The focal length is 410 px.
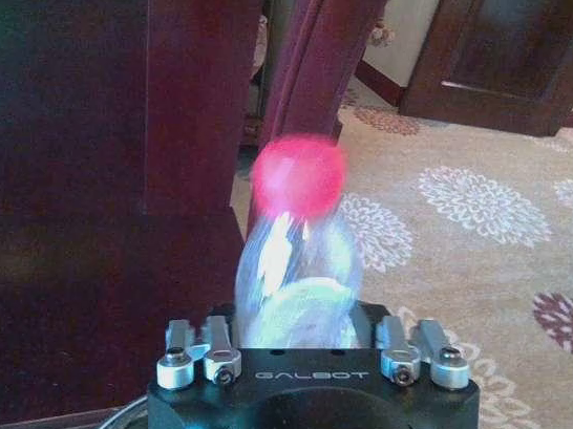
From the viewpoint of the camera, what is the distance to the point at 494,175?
156.3 centimetres

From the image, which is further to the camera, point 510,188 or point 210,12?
point 510,188

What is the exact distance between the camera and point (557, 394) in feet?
2.570

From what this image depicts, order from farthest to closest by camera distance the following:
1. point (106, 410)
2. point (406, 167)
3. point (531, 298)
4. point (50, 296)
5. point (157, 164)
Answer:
point (406, 167) → point (531, 298) → point (157, 164) → point (50, 296) → point (106, 410)

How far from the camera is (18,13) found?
58.4cm

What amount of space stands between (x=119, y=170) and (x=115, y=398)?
412 mm

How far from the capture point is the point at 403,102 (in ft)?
6.234

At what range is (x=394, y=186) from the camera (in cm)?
132.2

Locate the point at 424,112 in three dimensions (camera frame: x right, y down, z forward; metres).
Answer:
(0.641, -0.474, 1.923)

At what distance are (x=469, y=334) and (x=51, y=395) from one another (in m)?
0.772

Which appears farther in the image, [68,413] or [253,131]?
[253,131]

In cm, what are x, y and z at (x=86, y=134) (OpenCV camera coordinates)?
(-35.2, -14.1, 71.5)

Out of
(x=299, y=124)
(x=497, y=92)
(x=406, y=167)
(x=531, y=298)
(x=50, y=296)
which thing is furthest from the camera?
(x=497, y=92)

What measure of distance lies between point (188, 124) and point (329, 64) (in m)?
0.441

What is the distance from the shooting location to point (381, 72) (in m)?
2.090

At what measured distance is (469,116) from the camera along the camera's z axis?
195.5 cm

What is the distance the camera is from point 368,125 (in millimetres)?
1716

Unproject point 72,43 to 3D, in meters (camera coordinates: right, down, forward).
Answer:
(-0.331, -0.266, 0.628)

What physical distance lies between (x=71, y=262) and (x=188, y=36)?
0.433 metres

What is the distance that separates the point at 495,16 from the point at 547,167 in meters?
0.668

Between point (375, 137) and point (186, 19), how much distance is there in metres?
1.090

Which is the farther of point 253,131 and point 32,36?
point 253,131

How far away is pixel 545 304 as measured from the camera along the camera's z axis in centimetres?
99.9
